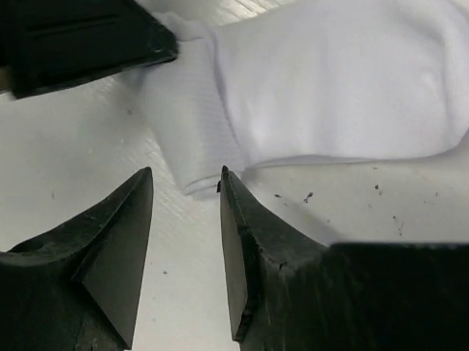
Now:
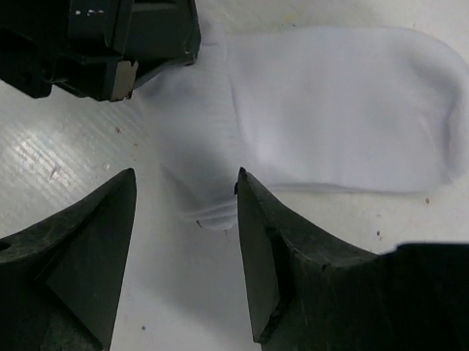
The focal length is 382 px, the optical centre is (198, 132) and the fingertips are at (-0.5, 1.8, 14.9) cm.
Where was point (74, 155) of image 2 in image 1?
[100, 135]
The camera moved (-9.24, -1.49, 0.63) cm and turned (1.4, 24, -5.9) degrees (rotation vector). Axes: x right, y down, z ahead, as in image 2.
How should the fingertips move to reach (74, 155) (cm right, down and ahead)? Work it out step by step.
In image 1: (100, 135)
Lens distortion: small
Corrected for the turn = (100, 135) rotated by (-1.4, -24, 5.9) degrees = (-105, 124)
Shift in x = -105 - 74 = -179 px
Pixels from centre = -105 - 198 = -303 px
Depth = (focal length · move right - pixels from centre · move ahead) / shift = (382 · (-9.24) - (-303) · 0.63) / (-179) = (-3529.68 - (-190.89)) / (-179) = -3338.79 / (-179) = 18.7 cm
Right of the camera = (x - centre x) · depth / focal length = (74 - 198) · 18.7 / 382 = -6.1 cm
Down from the camera = (y - centre y) · depth / focal length = (155 - 132) · 18.7 / 382 = 1.1 cm
Offset = (right, down, depth) - fingertips = (-6.1, 1.1, 18.7) - (-0.5, 1.8, 14.9) = (-5.6, -0.7, 3.8) cm
Is that point where the fingertips would close? no
